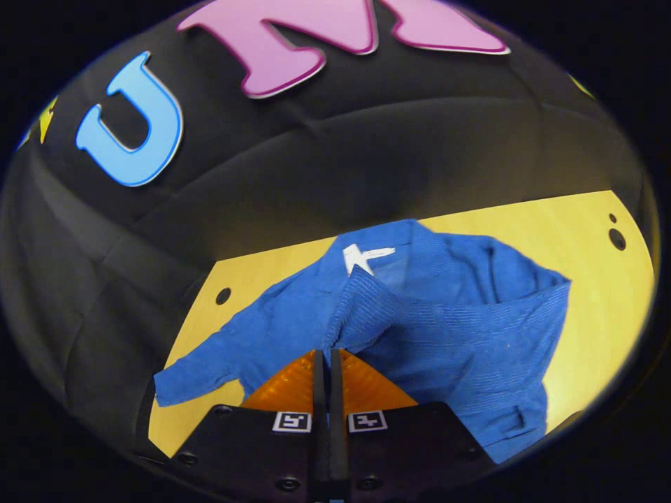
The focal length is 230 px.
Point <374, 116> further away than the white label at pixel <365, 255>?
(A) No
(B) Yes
(A) No

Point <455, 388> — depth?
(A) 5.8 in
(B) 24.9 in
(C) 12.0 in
(A) 5.8 in

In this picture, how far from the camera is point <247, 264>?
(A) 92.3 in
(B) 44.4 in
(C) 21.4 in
(C) 21.4 in

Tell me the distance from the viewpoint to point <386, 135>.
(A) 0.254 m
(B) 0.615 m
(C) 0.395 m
(A) 0.254 m

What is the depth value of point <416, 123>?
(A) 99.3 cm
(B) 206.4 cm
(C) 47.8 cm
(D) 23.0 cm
(D) 23.0 cm

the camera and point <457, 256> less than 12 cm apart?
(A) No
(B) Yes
(A) No

